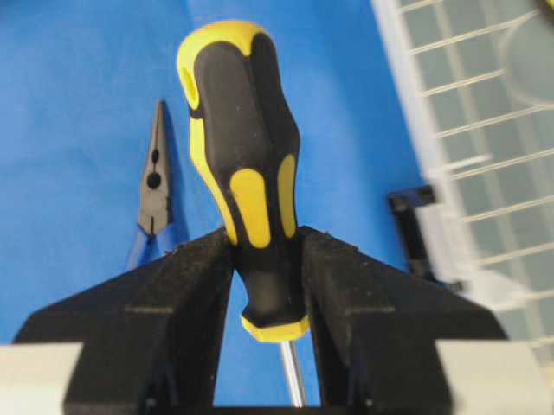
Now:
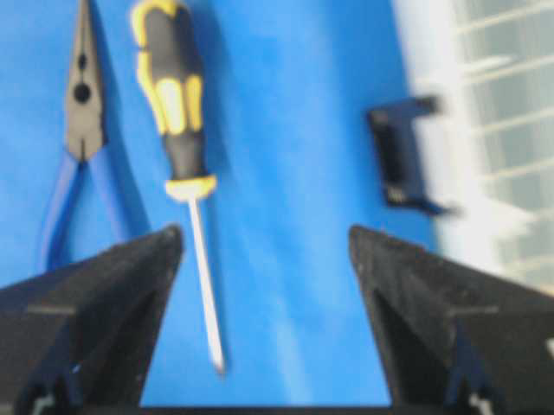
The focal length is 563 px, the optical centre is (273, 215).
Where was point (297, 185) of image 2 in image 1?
hidden
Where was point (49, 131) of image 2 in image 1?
[127, 210]
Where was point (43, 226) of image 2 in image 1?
hidden
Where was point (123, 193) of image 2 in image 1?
hidden
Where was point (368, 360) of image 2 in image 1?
out of view
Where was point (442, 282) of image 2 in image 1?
on the gripper
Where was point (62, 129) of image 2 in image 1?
[137, 209]
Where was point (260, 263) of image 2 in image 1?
hidden
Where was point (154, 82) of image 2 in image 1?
[209, 175]
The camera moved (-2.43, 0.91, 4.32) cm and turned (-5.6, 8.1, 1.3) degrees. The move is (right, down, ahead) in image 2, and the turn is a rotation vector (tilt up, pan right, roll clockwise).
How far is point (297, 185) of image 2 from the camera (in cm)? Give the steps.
Match in image 1: hidden, so can't triangulate
Depth ≈ 27.6 cm
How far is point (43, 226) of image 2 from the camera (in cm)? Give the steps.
Match in image 1: hidden, so can't triangulate
Depth ≈ 27.7 cm
